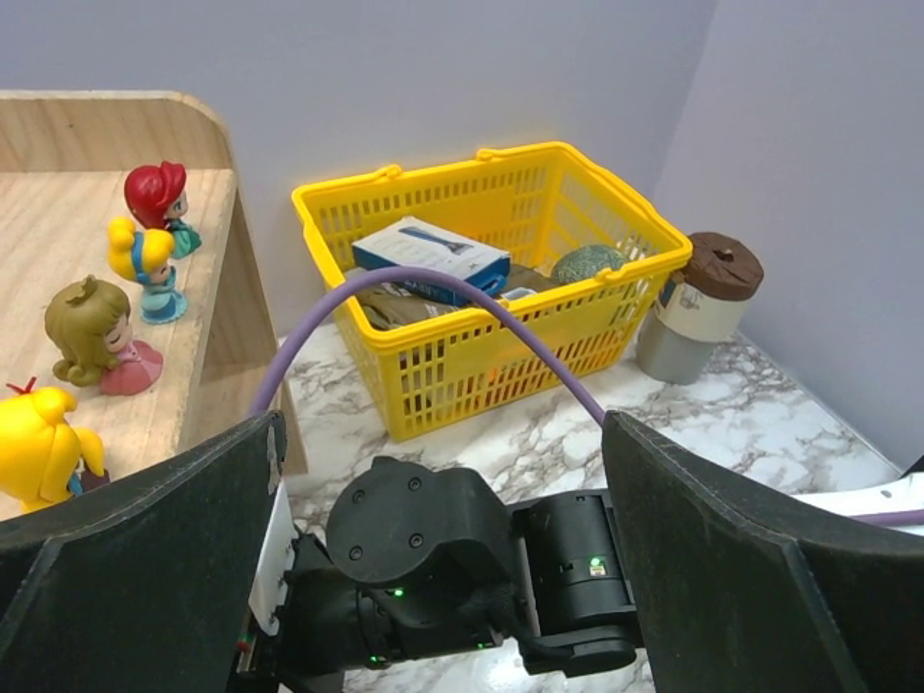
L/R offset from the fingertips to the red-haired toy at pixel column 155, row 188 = Left: 17.0 cm.
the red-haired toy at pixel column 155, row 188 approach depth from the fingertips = 19.6 cm.
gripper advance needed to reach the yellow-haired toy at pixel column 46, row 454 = 1.9 cm.
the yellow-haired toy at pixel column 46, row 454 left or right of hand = Left.
